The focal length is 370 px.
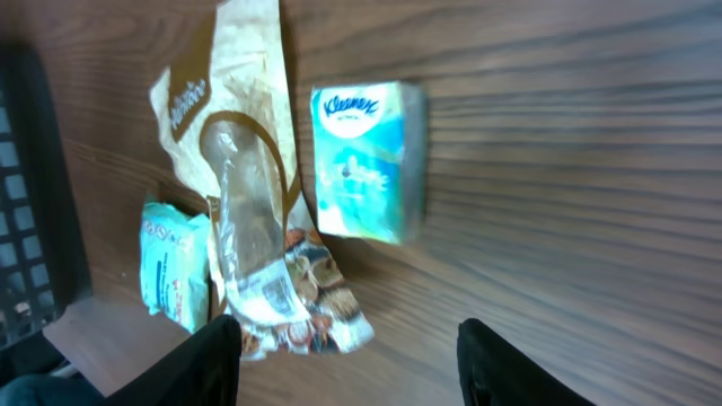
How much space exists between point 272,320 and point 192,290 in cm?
14.1

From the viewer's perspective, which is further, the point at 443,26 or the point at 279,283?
the point at 279,283

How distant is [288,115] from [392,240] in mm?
102

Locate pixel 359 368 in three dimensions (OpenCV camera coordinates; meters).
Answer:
(0.001, 0.113, 0.248)

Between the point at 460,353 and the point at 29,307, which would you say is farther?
the point at 29,307

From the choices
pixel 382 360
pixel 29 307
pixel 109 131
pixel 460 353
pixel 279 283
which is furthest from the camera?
pixel 29 307

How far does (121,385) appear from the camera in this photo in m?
0.527

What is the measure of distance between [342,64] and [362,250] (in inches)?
4.22

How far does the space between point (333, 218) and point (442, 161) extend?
0.061m

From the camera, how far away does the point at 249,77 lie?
7.92 inches

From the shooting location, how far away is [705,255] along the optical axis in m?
0.134

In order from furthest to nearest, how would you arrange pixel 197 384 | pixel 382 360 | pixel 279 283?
pixel 382 360 → pixel 279 283 → pixel 197 384

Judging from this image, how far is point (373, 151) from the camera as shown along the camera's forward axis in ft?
0.540

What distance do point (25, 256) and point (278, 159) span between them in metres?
0.399

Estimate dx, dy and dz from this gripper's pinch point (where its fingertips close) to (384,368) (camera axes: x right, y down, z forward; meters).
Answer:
(0.017, 0.073, 0.140)

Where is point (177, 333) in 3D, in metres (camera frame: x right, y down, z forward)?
(-0.191, 0.140, 0.386)

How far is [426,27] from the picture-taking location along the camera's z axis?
16.9cm

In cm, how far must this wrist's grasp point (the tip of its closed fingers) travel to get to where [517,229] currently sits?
10.7

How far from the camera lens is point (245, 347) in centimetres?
25.9

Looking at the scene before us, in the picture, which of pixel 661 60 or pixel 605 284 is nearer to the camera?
pixel 661 60

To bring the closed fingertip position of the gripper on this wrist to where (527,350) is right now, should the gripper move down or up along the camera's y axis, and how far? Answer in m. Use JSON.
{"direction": "down", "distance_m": 0.039}

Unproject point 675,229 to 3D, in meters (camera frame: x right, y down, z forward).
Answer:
(0.120, 0.011, 0.137)

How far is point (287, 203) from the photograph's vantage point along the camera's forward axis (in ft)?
0.743

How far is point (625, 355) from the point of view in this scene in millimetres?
157

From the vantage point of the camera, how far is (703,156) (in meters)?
0.128

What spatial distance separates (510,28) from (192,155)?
0.645ft

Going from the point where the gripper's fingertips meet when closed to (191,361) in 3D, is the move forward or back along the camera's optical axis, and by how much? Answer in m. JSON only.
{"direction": "back", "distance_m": 0.027}
